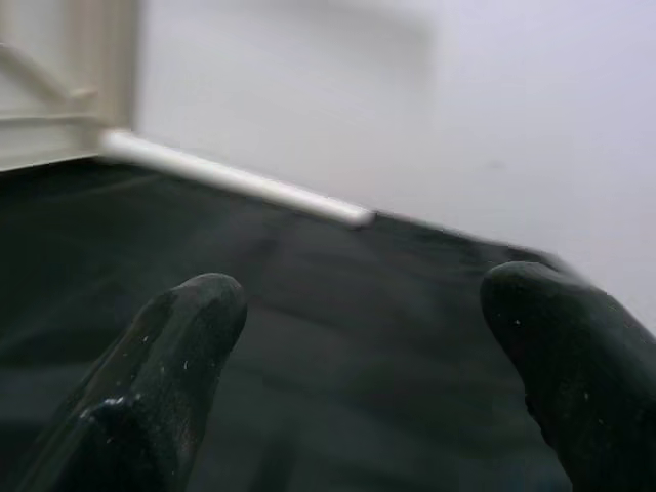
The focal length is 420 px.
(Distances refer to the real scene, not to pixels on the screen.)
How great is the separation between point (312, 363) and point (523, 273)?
7.46 inches

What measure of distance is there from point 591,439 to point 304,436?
162mm

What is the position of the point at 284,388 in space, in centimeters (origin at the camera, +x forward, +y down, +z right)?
(23.0, 8.3, -2.4)

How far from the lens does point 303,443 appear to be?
0.655ft

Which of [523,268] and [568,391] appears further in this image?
[523,268]

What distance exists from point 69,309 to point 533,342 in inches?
10.32

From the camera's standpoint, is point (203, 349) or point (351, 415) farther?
point (351, 415)

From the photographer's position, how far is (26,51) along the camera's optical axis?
0.460 meters

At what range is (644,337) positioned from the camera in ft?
0.210

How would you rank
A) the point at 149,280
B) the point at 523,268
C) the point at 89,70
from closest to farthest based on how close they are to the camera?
the point at 523,268 < the point at 149,280 < the point at 89,70

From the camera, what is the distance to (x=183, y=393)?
0.068 m

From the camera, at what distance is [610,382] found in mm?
62

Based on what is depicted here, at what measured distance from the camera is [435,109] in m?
0.577

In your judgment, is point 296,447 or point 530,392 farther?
point 296,447

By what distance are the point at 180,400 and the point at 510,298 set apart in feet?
0.223

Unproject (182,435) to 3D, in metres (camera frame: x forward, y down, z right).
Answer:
(0.068, 0.032, -0.024)

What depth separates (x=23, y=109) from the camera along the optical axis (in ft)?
1.542

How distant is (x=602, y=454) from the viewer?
6.3 cm

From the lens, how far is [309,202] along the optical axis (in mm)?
572

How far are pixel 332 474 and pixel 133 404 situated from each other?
0.512ft

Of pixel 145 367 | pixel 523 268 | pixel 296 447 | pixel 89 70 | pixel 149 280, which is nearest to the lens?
pixel 145 367

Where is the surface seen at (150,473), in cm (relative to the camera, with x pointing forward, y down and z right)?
(6.1, 3.5, -2.6)

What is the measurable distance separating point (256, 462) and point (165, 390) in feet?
0.470
